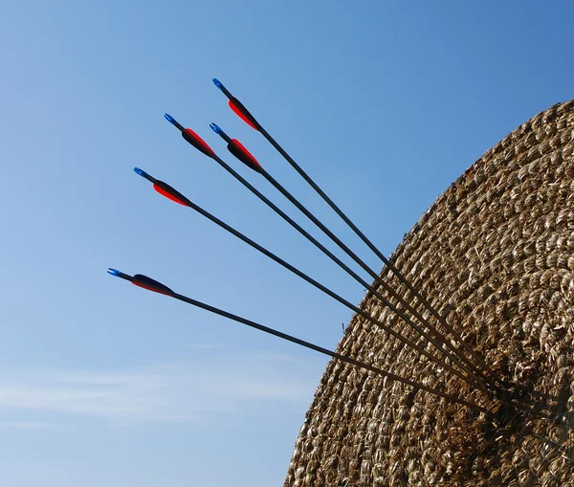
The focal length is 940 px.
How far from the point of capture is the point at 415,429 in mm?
3215

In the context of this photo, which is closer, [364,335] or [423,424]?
[423,424]

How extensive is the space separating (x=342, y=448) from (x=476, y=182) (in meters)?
1.11

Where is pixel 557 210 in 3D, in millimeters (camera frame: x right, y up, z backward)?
(855, 106, -2967)

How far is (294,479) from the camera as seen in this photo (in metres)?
3.66

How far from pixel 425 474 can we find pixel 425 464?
3 cm

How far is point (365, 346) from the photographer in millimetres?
3711

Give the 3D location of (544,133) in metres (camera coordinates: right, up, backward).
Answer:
(0.86, 0.37, -3.13)

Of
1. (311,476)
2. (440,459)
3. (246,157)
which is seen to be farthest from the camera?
(311,476)

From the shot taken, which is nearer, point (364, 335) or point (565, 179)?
point (565, 179)

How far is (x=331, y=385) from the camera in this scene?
12.3 feet

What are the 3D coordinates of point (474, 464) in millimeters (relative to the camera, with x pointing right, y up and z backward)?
(577, -681, -2893)

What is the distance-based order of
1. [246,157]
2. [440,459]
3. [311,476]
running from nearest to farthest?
[246,157] → [440,459] → [311,476]

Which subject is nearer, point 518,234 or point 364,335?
point 518,234

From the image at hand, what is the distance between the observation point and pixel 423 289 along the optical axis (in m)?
3.52

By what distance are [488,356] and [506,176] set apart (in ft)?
2.20

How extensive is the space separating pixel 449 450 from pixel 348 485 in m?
0.55

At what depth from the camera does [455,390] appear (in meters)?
3.06

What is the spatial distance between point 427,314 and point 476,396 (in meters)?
0.54

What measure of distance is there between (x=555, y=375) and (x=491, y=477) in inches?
15.0

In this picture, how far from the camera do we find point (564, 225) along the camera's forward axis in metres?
2.89

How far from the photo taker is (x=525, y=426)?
2.75 meters

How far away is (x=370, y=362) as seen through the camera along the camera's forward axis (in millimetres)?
3654
